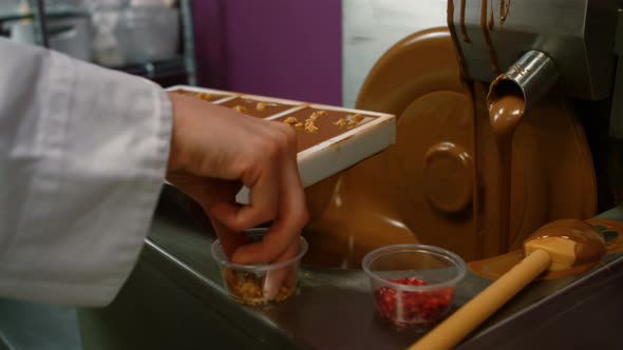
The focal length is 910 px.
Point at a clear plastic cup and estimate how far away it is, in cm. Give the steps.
Location: (413, 283)
Edge pixels: (370, 283), (464, 276)
Apparent size = sqrt((464 - 370)**2 + (283 - 276)**2) = 94 px
Physical size ~ 7.2 cm
Distance = focal length * physical size / apparent size = 910 * 7.2 / 94 = 69.7 cm
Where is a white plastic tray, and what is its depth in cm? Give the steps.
Location: (327, 149)
Edge pixels: (167, 90), (393, 142)
Apparent size = sqrt((393 - 167)**2 + (142 - 90)**2) = 232 px
Physical size ~ 21.5 cm
Distance = focal length * physical size / apparent size = 910 * 21.5 / 232 = 84.3 cm
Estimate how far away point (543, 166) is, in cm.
86.1
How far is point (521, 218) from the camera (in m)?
0.884
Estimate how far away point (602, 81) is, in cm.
77.1
